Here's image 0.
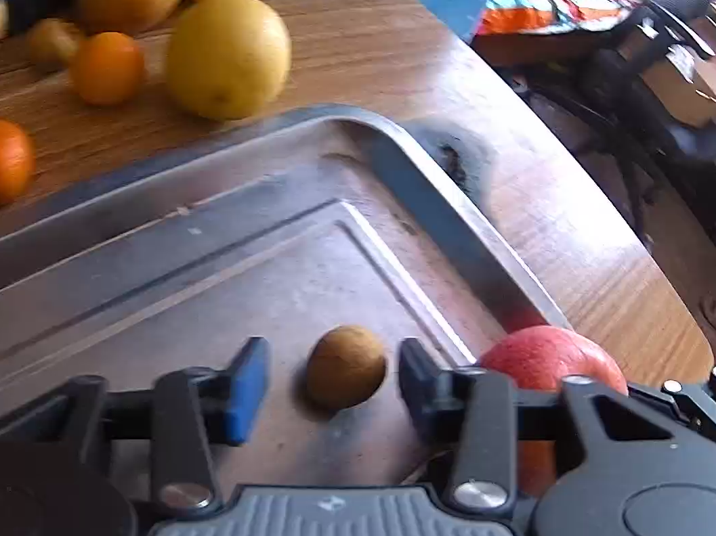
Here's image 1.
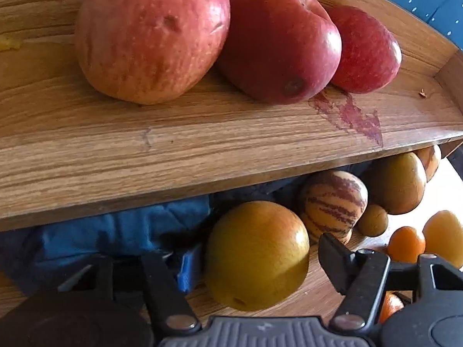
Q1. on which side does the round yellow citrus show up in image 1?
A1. right

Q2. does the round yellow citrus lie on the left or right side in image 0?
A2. left

